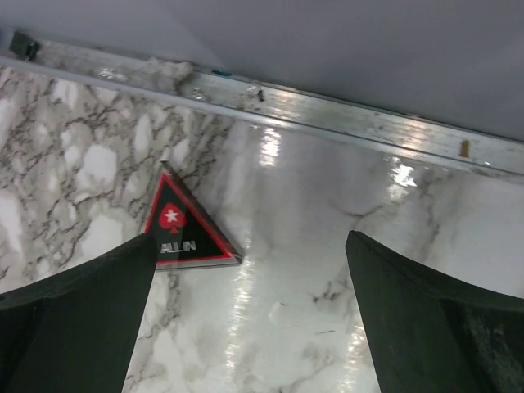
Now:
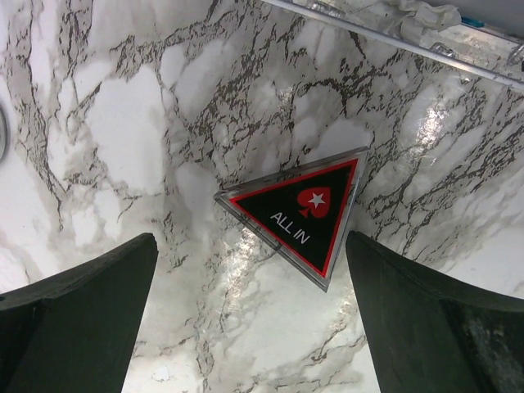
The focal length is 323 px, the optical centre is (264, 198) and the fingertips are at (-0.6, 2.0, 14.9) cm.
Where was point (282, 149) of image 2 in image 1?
[60, 172]
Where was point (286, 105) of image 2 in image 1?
[56, 139]
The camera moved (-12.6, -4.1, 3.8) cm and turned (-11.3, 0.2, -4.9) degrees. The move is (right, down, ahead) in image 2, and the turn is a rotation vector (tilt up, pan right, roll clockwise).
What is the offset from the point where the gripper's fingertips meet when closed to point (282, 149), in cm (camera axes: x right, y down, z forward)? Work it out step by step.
In image 1: (60, 172)
Lens distortion: small
Corrected for the turn = (60, 172) rotated by (11.3, -0.2, 4.9) degrees = (56, 87)
Shift in x = 56 - 282 = -226 px
Pixels from centre = 56 - 264 = -208 px
Depth = (focal length · move right - pixels from centre · move ahead) / shift = (323 · (-12.6) - (-208) · 3.8) / (-226) = (-4069.8 - (-790.4)) / (-226) = -3279.4 / (-226) = 14.5 cm
Right of the camera = (x - centre x) · depth / focal length = (282 - 264) · 14.5 / 323 = 0.8 cm
Down from the camera = (y - centre y) · depth / focal length = (149 - 198) · 14.5 / 323 = -2.2 cm
From the fingertips = (right, down, depth) - fingertips = (0.8, -2.2, 14.5) - (-0.6, 2.0, 14.9) = (1.4, -4.2, -0.4) cm
Would the fingertips close on that exact spot? no
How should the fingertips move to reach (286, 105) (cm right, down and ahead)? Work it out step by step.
In image 1: (56, 139)
Lens distortion: small
Corrected for the turn = (56, 139) rotated by (11.3, -0.2, 4.9) degrees = (50, 50)
Shift in x = 50 - 286 = -236 px
Pixels from centre = 50 - 264 = -214 px
Depth = (focal length · move right - pixels from centre · move ahead) / shift = (323 · (-12.6) - (-214) · 3.8) / (-236) = (-4069.8 - (-813.2)) / (-236) = -3256.6 / (-236) = 13.8 cm
Right of the camera = (x - centre x) · depth / focal length = (286 - 264) · 13.8 / 323 = 0.9 cm
Down from the camera = (y - centre y) · depth / focal length = (105 - 198) · 13.8 / 323 = -4.0 cm
From the fingertips = (right, down, depth) - fingertips = (0.9, -4.0, 13.8) - (-0.6, 2.0, 14.9) = (1.5, -6.0, -1.1) cm
Would the fingertips close on that exact spot? no
